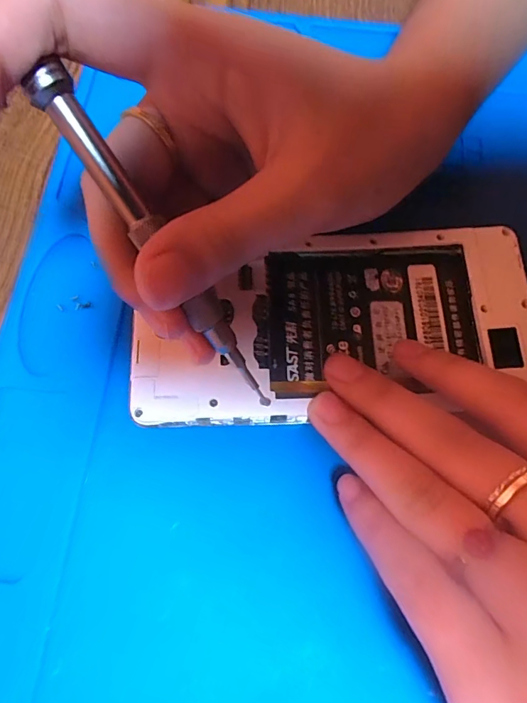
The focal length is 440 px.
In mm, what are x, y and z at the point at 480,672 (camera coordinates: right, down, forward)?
(42, 63, 85)

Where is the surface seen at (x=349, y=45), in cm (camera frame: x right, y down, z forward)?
(4.2, -15.0, 21.4)

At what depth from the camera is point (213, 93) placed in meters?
0.108

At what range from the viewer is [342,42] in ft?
0.703

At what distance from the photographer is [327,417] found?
0.137 m

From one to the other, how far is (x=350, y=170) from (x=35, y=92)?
3.08 inches

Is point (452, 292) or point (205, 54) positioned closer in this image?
point (205, 54)

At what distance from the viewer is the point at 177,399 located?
14.4 cm

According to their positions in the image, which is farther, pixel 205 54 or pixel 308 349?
pixel 308 349

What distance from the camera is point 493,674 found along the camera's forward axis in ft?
0.276

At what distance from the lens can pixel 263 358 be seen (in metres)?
0.151

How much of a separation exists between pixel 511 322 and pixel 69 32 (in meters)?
0.153

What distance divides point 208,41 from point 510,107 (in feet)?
0.524

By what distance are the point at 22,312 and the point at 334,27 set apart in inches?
7.64

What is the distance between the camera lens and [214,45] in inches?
4.05

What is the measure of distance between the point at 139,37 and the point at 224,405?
0.333 feet

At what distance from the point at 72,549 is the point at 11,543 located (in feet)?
0.063

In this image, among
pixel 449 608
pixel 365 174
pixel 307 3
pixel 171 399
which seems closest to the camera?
pixel 449 608

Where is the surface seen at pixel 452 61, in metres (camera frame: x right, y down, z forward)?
(0.061, -0.094, 0.141)

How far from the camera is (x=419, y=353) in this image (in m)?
0.146

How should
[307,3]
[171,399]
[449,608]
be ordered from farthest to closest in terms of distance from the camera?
[307,3]
[171,399]
[449,608]

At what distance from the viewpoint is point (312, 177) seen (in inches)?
4.41

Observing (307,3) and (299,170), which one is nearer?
(299,170)
